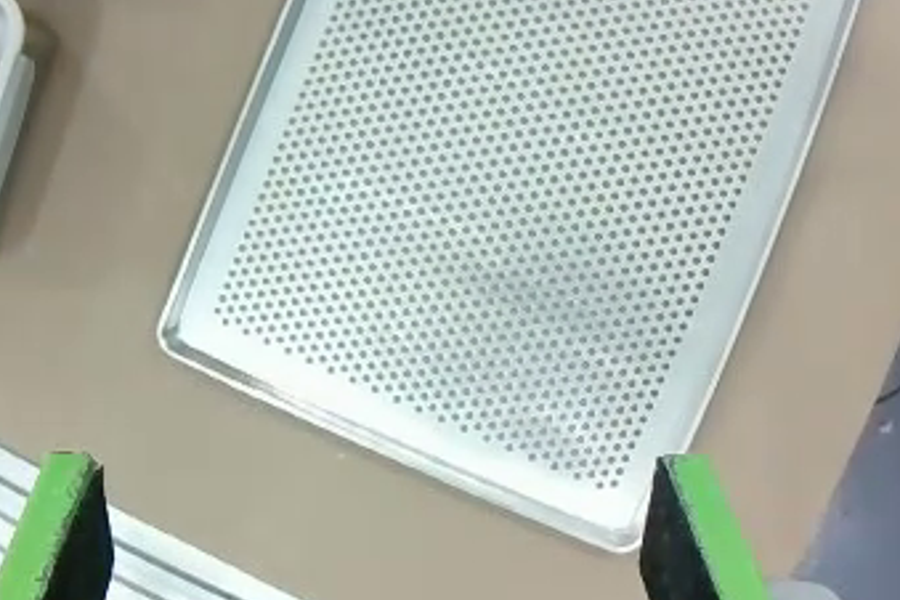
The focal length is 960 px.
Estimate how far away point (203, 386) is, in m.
0.566
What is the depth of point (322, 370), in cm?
55.2
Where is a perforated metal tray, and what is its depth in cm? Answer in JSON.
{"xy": [495, 211], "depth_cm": 53.8}
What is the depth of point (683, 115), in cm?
52.1
